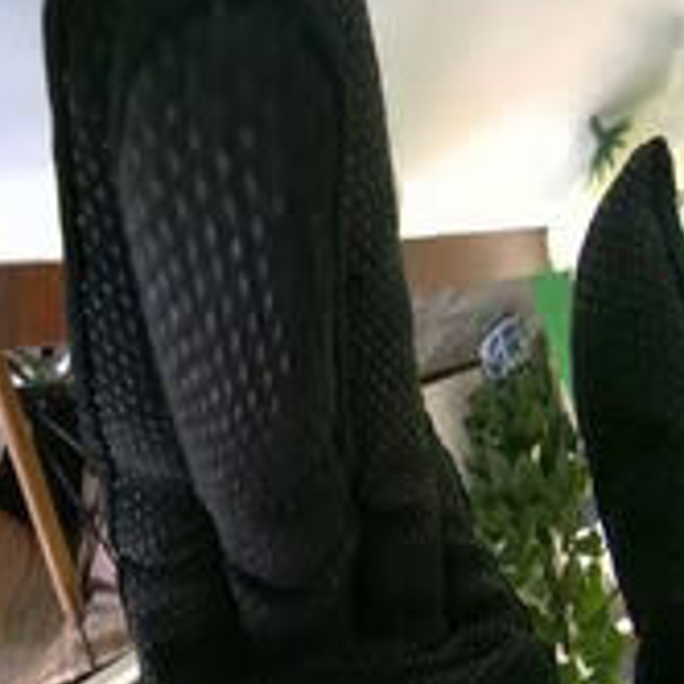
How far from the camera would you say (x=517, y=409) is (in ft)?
9.113

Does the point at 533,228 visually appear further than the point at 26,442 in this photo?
No

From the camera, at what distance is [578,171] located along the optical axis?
22.9cm

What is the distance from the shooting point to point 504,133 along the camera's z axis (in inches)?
7.69

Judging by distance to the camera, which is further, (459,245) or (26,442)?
(26,442)

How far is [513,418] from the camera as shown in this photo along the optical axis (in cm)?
278.4

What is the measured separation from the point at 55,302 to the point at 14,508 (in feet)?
2.602

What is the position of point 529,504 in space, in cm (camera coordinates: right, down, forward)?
(110.4, 54.1, 271.5)

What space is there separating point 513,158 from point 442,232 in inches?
1.41

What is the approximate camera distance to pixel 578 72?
0.186 m

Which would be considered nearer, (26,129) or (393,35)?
(26,129)

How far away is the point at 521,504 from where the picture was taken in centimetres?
272.9

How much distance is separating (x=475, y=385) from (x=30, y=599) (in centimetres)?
259.4

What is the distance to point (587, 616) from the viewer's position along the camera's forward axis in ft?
8.661

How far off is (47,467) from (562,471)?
2604 millimetres

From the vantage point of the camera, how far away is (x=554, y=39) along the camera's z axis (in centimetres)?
17.0

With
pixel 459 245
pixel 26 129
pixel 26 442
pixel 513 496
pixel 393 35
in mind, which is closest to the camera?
pixel 26 129

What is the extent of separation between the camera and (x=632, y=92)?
0.207 meters

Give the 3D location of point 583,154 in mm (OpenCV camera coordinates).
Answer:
(116, -50, 224)

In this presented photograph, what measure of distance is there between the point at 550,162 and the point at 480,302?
2.523m

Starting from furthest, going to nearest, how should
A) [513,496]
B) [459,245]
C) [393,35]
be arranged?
[513,496]
[459,245]
[393,35]

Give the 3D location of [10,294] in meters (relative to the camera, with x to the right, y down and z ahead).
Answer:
(-0.096, -0.008, 0.135)

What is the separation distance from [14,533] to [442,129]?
853 mm
